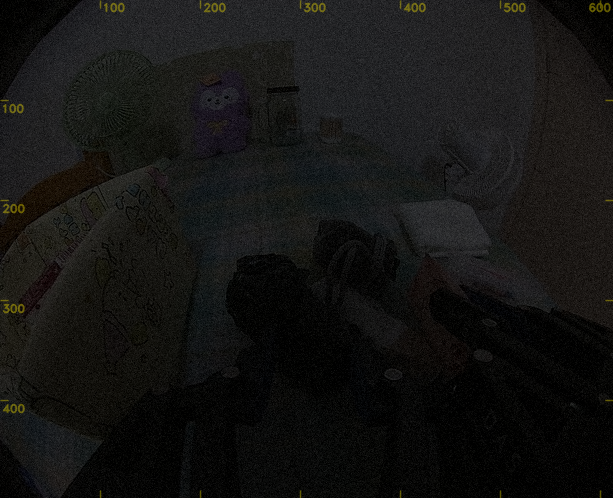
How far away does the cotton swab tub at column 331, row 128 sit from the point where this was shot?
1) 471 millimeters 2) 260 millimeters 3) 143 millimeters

1

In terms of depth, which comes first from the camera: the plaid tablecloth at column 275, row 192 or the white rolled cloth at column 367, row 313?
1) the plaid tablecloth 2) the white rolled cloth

2

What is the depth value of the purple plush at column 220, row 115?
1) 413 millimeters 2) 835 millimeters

1

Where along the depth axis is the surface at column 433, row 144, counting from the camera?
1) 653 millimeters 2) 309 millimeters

1

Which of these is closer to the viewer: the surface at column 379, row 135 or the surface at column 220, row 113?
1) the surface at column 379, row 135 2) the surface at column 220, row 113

2

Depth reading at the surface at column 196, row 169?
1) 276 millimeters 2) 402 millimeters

2

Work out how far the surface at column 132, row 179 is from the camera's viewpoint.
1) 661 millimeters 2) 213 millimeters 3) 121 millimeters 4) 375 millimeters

3

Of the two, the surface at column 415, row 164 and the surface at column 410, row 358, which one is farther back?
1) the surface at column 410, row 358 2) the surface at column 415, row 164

2

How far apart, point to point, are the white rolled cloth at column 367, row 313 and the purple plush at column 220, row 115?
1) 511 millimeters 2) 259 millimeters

1

